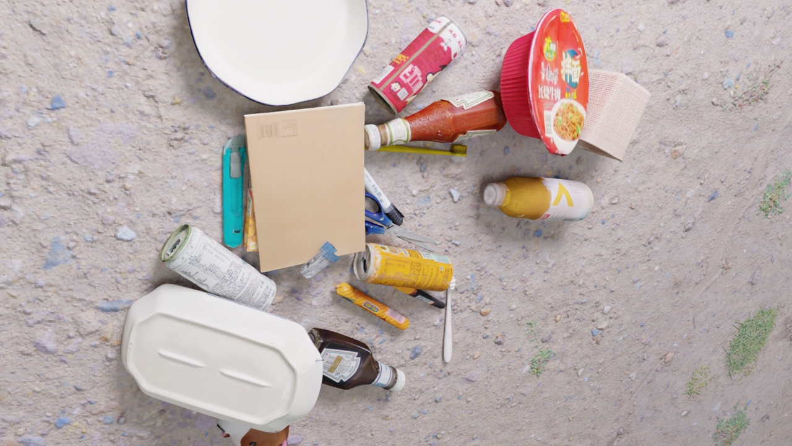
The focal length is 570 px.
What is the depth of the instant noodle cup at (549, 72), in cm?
78.2
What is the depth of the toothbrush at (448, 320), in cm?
95.7
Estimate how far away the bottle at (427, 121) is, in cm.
77.2
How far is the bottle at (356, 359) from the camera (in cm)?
89.2
